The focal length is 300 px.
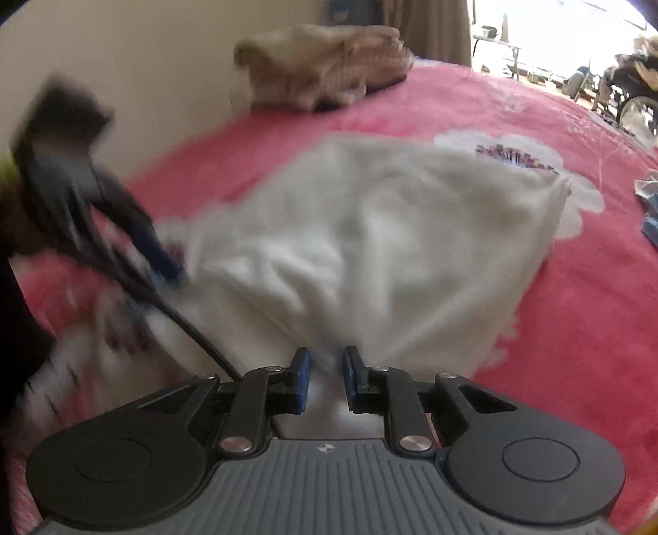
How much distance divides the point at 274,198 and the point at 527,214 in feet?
0.706

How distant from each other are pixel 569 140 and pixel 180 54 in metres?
1.371

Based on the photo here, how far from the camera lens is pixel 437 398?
81mm

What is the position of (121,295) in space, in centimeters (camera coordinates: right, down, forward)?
(-21.8, 1.7, 26.3)

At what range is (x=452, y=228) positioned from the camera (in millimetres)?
202

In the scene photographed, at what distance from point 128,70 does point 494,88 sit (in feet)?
4.129

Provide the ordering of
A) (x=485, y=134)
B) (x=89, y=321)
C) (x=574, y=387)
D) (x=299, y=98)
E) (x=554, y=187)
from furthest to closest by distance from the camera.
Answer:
(x=299, y=98), (x=485, y=134), (x=89, y=321), (x=554, y=187), (x=574, y=387)

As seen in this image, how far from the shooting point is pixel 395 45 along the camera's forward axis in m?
0.468

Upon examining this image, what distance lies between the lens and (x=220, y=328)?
0.545ft

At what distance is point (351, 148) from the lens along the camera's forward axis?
0.991 ft

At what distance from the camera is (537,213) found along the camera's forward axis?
18.2cm

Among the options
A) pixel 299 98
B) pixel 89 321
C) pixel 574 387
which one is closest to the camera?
pixel 574 387

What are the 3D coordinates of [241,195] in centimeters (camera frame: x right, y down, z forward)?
(-10.2, -9.8, 33.3)

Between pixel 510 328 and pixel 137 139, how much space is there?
53.79 inches

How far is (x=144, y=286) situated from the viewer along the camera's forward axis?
17.3cm

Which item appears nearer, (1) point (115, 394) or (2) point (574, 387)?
(2) point (574, 387)

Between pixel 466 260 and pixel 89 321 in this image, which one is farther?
pixel 89 321

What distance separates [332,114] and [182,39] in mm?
1039

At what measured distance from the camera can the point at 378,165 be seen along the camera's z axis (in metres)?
0.269

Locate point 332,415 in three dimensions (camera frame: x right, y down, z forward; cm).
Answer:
(0.1, 6.3, 13.0)

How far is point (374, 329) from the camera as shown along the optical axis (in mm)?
144

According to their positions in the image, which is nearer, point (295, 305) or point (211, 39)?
point (295, 305)

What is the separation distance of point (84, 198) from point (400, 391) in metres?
0.224
